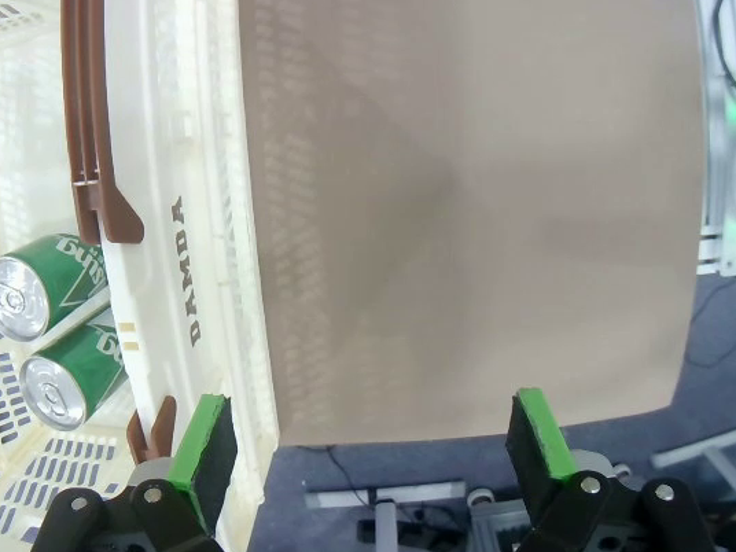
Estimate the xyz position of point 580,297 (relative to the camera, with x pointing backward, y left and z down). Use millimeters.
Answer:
(-370, -168, 17)

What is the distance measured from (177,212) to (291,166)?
14.5cm

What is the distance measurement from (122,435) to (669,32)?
0.572 meters

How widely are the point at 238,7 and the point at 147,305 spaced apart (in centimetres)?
23.8

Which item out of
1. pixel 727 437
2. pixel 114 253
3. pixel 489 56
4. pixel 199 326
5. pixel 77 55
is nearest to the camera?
pixel 77 55

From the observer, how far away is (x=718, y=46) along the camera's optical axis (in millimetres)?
422

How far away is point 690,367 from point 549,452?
64.32 inches

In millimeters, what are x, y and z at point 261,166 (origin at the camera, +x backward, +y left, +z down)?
(-340, 75, -77)

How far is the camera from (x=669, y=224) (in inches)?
13.86

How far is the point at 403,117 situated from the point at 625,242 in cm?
19.8

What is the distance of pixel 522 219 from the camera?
352 mm

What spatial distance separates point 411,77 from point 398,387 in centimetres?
23.6

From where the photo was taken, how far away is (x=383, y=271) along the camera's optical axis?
363 millimetres

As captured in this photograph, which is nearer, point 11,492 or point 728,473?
point 11,492

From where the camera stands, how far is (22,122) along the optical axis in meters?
0.323

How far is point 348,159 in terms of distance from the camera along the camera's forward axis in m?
0.339

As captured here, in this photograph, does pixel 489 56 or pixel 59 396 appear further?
pixel 489 56

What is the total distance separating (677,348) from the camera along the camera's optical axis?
0.384 m

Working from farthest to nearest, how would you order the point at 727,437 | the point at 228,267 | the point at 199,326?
the point at 727,437
the point at 228,267
the point at 199,326

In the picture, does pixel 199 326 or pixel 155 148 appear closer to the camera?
pixel 155 148

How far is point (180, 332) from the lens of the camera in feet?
0.650

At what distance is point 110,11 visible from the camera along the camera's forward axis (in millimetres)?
133

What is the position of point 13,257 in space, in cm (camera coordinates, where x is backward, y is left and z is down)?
(-22.6, 19.5, -1.0)
